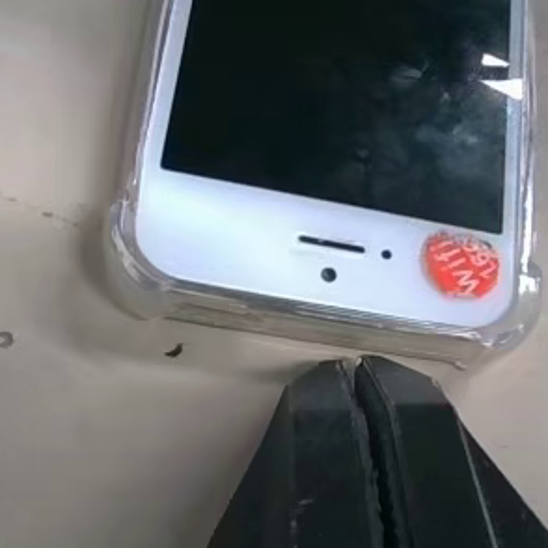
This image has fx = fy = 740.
1. gripper aperture needed for the small round orange sticker at (455,263)? Use a full sentence.
The physical width of the small round orange sticker at (455,263) comes out to 1.2 cm.
2. In this picture, how far from the camera is the small round orange sticker at (455,263)? Use a full sentence.
The small round orange sticker at (455,263) is at a depth of 10.4 cm.
3. Where along the depth axis is the white smartphone at (334,79), counting from the camera? Use a full sentence.
The range from the camera to the white smartphone at (334,79) is 10.7 cm.
